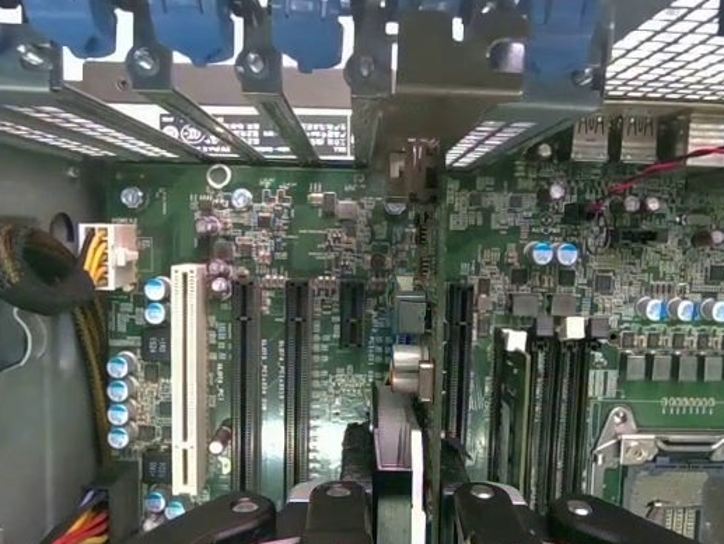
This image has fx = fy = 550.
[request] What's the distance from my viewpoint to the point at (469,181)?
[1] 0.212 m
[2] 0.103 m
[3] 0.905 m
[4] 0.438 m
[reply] 1
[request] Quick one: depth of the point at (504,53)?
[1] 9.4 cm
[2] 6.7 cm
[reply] 1
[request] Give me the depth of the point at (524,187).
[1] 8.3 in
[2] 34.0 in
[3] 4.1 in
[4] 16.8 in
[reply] 1
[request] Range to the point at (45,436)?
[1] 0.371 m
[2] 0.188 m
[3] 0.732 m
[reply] 2
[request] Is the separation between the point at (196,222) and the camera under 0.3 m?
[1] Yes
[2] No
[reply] 1
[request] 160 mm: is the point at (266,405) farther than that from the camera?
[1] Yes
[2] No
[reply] 1
